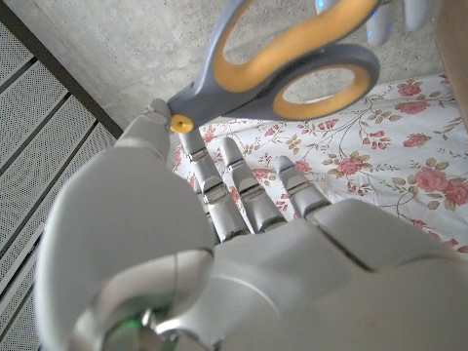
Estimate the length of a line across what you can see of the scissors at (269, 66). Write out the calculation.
Real size ≈ 7.8 cm
Edges: (203, 66), (378, 66)
Size in pixels = 378 − 203 = 175 px
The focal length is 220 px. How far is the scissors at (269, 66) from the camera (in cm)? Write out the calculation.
Depth = focal length × real size ÷ size in pixels = 220 × 7.8 ÷ 175 = 9.8 cm
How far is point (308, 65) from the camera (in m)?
0.096
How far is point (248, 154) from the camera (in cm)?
81.4
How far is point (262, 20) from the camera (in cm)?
74.8
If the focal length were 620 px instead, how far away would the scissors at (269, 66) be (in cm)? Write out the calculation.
Depth = focal length × real size ÷ size in pixels = 620 × 7.8 ÷ 175 = 27.6 cm
